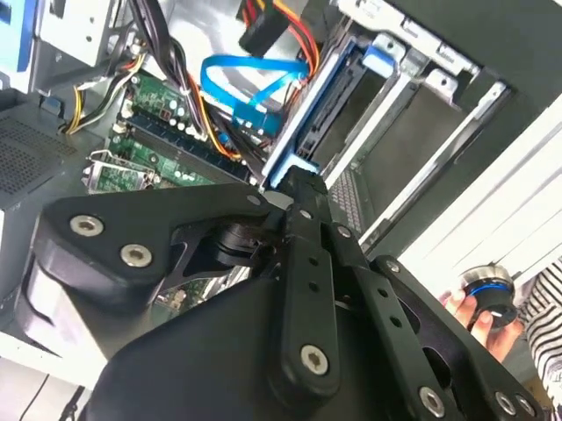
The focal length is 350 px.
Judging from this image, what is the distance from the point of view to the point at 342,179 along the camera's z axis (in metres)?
0.34

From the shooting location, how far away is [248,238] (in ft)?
0.36

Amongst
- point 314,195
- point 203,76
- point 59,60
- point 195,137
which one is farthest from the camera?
point 195,137

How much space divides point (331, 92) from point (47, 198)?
276mm

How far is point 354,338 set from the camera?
8.3cm

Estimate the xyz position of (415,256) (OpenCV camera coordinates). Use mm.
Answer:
(175, 61, 446)

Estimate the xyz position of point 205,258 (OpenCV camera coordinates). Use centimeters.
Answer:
(-2.3, 1.5, 10.6)

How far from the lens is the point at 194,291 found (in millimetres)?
466

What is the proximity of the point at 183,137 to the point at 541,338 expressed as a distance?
609mm

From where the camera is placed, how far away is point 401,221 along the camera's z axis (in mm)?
216

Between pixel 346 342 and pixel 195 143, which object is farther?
pixel 195 143

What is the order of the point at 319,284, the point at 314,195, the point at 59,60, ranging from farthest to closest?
1. the point at 59,60
2. the point at 314,195
3. the point at 319,284

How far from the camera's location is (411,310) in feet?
0.35

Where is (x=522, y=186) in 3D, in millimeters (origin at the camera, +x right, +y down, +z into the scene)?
(269, -25, 382)

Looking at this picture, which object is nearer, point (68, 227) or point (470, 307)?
point (68, 227)

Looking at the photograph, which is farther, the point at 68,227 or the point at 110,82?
the point at 110,82

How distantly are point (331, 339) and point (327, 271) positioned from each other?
0.02 m

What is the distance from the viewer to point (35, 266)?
0.07 meters

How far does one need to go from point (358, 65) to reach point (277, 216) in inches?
4.55

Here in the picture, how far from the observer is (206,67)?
19.4cm

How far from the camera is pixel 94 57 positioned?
0.625 ft

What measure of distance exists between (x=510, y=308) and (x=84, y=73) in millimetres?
498

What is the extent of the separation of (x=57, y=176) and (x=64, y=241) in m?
0.30
